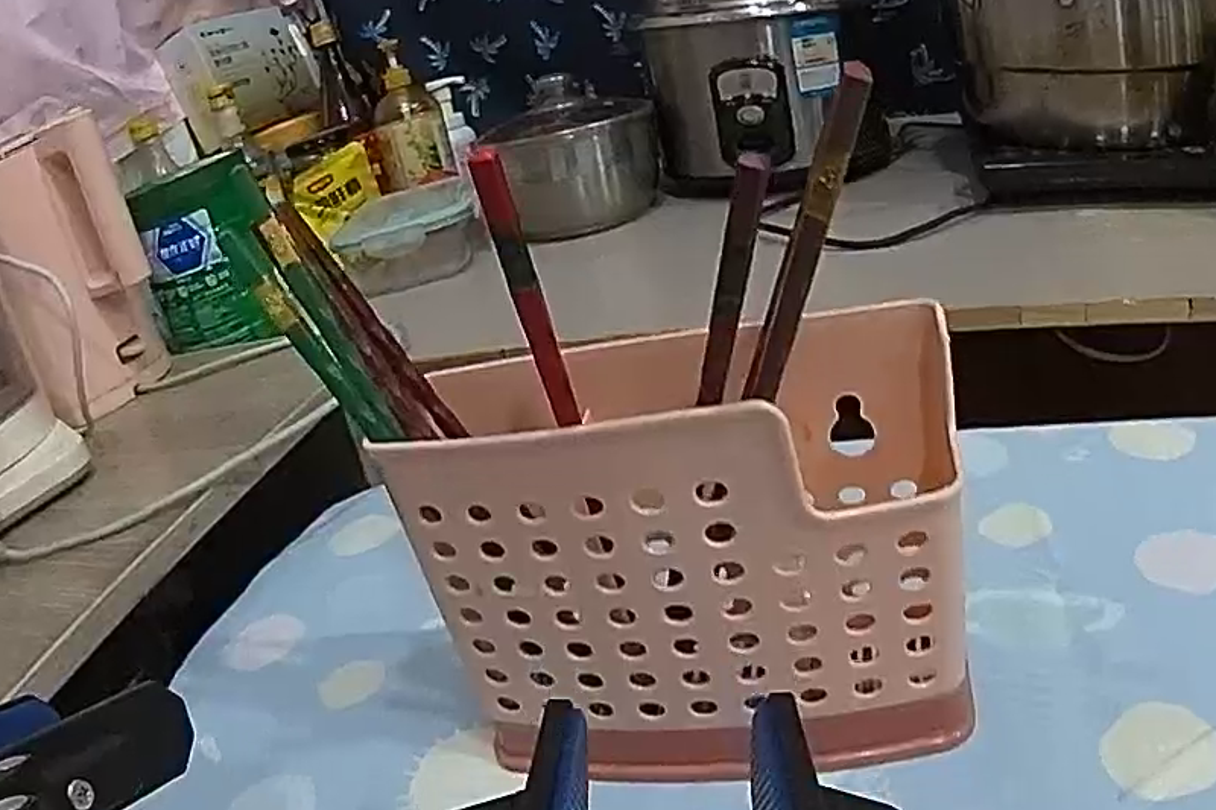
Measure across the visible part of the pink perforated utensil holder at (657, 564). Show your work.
Physical size: about 17.9 cm
Edge pixels: (435, 593), (961, 521)
Apparent size = sqrt((961 - 435)^2 + (593 - 521)^2) = 531 px
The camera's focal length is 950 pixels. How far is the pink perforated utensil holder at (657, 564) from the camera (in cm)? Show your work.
Depth = focal length * physical size / apparent size = 950 * 17.9 / 531 = 32.0 cm
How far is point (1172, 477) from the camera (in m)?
0.427
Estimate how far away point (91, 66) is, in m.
0.818
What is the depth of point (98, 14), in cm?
81.7
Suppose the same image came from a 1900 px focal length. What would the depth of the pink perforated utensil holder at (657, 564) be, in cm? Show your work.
Depth = focal length * physical size / apparent size = 1900 * 17.9 / 531 = 64.0 cm
